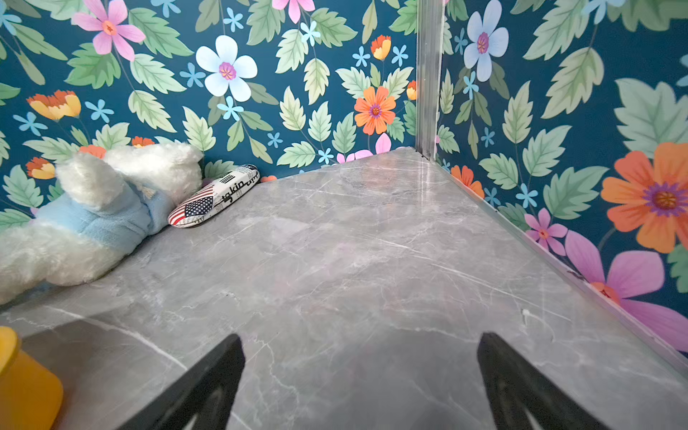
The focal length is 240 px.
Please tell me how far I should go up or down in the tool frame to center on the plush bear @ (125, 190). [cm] 2.2 cm down
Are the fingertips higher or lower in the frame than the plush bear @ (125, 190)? lower
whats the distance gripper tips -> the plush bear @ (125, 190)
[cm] 34.6 cm
